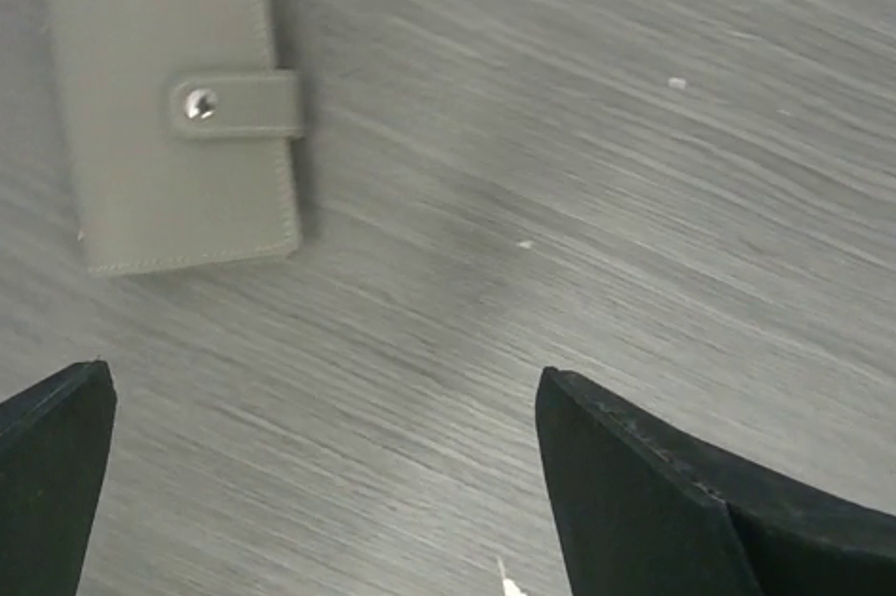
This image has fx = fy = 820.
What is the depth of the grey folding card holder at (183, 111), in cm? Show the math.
Real size ~ 8.2 cm
Opposite edges: (64, 123), (299, 92)
Size in pixels = sqrt((299 - 64)**2 + (123 - 92)**2) = 237 px
Distance from the camera = focal length * real size / size in pixels = 820 * 8.2 / 237 = 28.4 cm
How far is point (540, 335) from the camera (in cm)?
28.7
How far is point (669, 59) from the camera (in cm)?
27.5
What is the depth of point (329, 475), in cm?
30.0
